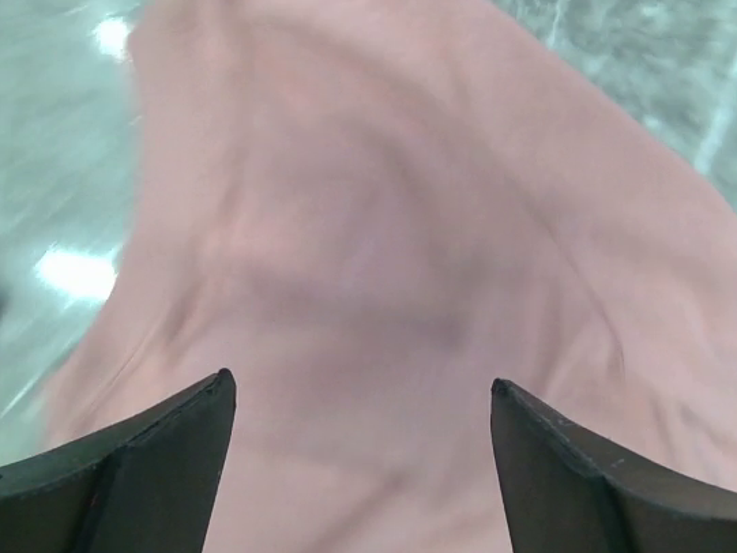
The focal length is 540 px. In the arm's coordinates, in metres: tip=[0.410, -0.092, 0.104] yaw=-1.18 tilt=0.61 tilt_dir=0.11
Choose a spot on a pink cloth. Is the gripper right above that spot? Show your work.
Pink cloth: at (398, 213)
Where the gripper would land: (331, 302)
Gap right in the image: about 0.029 m
Gap up in the image: about 0.040 m
Image right, in the arm's axes = (cos(yaw), sin(yaw)) = (cos(-1.18), sin(-1.18)) = (0.381, -0.925)
Image up, in the arm's axes = (-sin(yaw), cos(yaw)) = (0.925, 0.381)
Move = gap right * image right + gap up * image up = 0.029 * (0.381, -0.925) + 0.040 * (0.925, 0.381) = (0.048, -0.012) m
Goal = tip + move = (0.410, -0.092) + (0.048, -0.012) = (0.458, -0.104) m
Distance to move = sqrt(0.048^2 + (-0.012)^2) = 0.049 m
Lined up (within 0.02 m)? 0.049 >= 0.02, so no
